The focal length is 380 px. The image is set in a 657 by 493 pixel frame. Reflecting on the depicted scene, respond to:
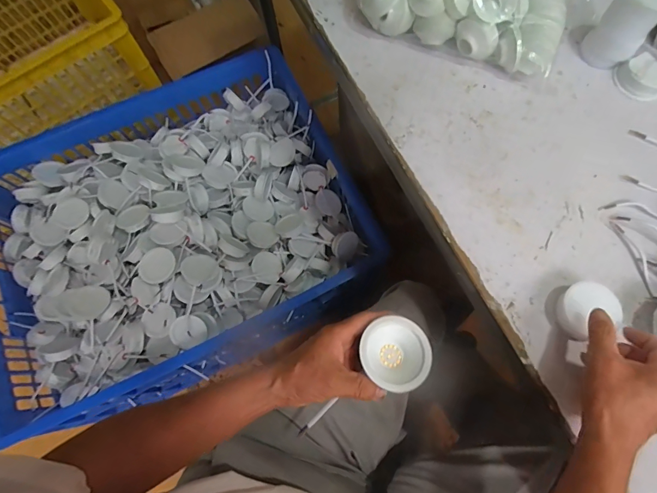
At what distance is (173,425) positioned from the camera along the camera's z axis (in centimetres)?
35.2

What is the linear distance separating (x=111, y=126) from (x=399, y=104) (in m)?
0.831

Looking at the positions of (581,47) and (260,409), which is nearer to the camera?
(260,409)

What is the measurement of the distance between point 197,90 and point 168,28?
424 mm

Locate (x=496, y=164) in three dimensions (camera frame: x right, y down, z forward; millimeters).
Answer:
(219, -106, 481)

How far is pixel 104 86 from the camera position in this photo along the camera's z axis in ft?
3.918

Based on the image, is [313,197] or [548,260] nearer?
[548,260]

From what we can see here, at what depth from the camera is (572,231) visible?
447mm

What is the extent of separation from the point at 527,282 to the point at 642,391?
14.9 cm

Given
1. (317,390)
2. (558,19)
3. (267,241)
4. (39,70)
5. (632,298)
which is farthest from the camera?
(39,70)

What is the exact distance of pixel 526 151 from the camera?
482 mm

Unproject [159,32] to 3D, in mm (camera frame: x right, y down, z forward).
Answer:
(-529, -675, 1226)

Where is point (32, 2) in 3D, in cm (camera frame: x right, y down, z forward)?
(-97.8, -80.8, 131.2)

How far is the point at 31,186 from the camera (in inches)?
36.76

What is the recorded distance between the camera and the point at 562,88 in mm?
515

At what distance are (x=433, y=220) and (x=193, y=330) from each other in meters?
0.562

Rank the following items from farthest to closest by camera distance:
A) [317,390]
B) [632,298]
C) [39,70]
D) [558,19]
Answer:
[39,70] → [558,19] → [632,298] → [317,390]

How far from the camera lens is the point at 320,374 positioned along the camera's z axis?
0.351 m

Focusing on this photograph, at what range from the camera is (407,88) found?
20.78 inches

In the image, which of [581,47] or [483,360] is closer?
[581,47]

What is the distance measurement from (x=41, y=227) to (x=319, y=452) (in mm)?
833

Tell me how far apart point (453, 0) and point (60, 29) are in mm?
1530

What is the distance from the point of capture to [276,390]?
0.356 m
